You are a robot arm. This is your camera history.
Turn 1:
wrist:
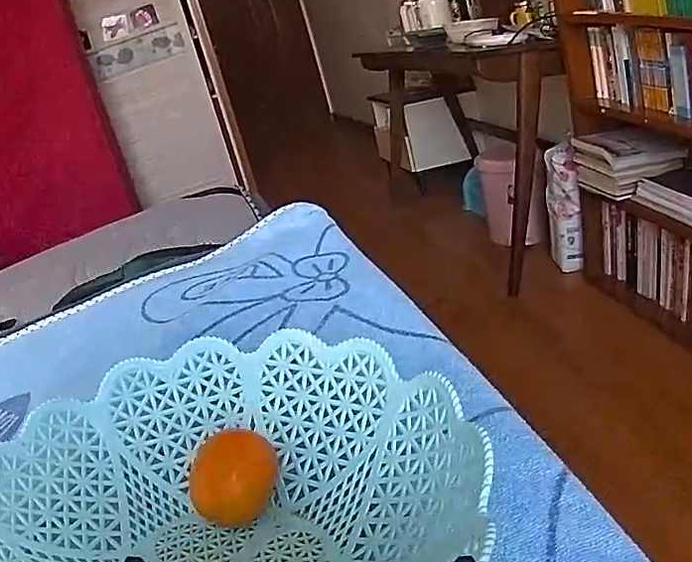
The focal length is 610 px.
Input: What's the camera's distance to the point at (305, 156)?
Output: Roughly 4.26 meters.
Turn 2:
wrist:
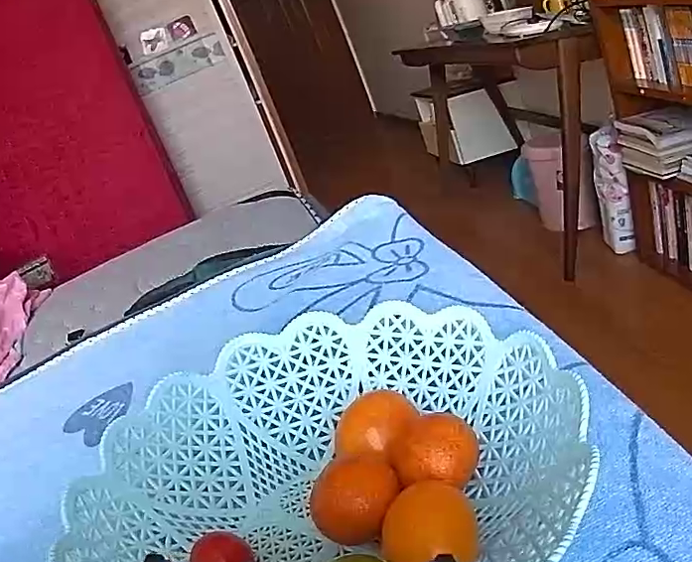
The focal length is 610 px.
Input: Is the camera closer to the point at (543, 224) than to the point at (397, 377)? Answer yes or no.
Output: No
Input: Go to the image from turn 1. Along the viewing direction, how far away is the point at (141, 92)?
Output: 3.16 meters or so.
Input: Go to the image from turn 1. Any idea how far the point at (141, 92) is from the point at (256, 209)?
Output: approx 1.63 meters
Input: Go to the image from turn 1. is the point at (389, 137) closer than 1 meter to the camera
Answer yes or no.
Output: No
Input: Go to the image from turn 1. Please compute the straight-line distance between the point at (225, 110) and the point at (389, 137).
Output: Around 1.05 meters, point to point.
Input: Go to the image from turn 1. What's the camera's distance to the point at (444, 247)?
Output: Approximately 2.31 meters.
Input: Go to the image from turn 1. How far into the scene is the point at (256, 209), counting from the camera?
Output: Roughly 2.02 meters from the viewpoint.
